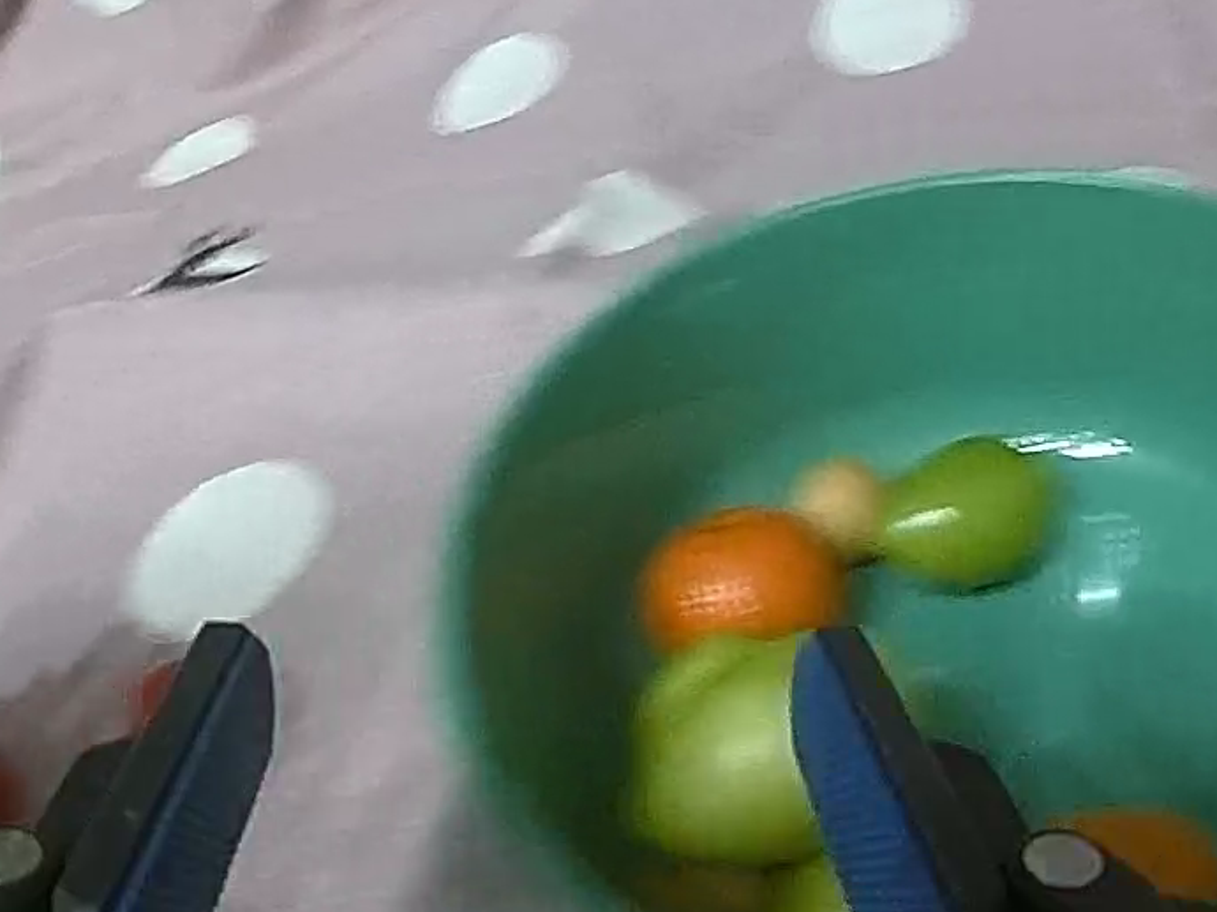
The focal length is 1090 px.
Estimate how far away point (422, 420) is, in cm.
33.4
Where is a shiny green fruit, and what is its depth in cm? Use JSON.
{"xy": [963, 514], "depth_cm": 22.9}
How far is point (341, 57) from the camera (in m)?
0.621
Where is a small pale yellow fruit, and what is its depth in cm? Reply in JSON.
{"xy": [836, 498], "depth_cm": 25.1}
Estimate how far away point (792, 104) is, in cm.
46.2
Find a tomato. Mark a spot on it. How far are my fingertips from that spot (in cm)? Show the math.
Where the fingertips would meet: at (554, 672), depth ~ 12.9 cm
Tomato: at (738, 570), depth ~ 22.2 cm
Ahead = object depth - fingertip depth = 22.2 - 12.9 = 9.3 cm
Right of the fingertips ~ 3.9 cm
Down from the fingertips ~ 0.5 cm
Total distance = sqrt(ahead**2 + right**2 + down**2) = sqrt(9.3**2 + 3.9**2 + 0.5**2) = 10.1 cm
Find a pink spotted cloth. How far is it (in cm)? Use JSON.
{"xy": [288, 115], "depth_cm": 62.0}
